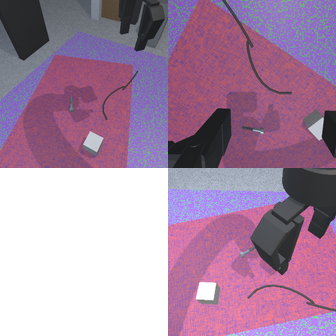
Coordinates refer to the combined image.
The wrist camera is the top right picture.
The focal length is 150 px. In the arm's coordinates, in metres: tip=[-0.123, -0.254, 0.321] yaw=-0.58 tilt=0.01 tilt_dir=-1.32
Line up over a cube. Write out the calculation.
Cube: at (315, 123)
Spot straight below the gripper: (268, 65)
Gap right in the image ≈ 0.121 m
Gap up in the image ≈ -0.138 m
Image right, in the arm's axes = (cos(yaw), sin(yaw)) = (cos(-0.58), sin(-0.58)) = (0.836, -0.548)
Image up, in the arm's axes = (-sin(yaw), cos(yaw)) = (0.548, 0.836)
Move = gap right * image right + gap up * image up = 0.121 * (0.836, -0.548) + (-0.138) * (0.548, 0.836) = (0.026, -0.182) m
Goal = tip + move = (-0.123, -0.254) + (0.026, -0.182) = (-0.097, -0.436) m
Distance to move = sqrt(0.026^2 + (-0.182)^2) = 0.184 m
Lined up before moving (within 0.02 m)? 0.184 >= 0.02, so no
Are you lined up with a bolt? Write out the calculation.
Bolt: at (254, 129)
Spot straight below the gripper: (268, 65)
Gap right in the image ≈ -0.034 m
Gap up in the image ≈ -0.179 m
Image right, in the arm's axes = (cos(yaw), sin(yaw)) = (cos(-0.58), sin(-0.58)) = (0.836, -0.548)
Image up, in the arm's axes = (-sin(yaw), cos(yaw)) = (0.548, 0.836)
Move = gap right * image right + gap up * image up = -0.034 * (0.836, -0.548) + (-0.179) * (0.548, 0.836) = (-0.127, -0.131) m
Goal = tip + move = (-0.123, -0.254) + (-0.127, -0.131) = (-0.250, -0.385) m
Distance to move = sqrt((-0.127)^2 + (-0.131)^2) = 0.182 m
Lined up (within 0.02 m)? 0.182 >= 0.02, so no
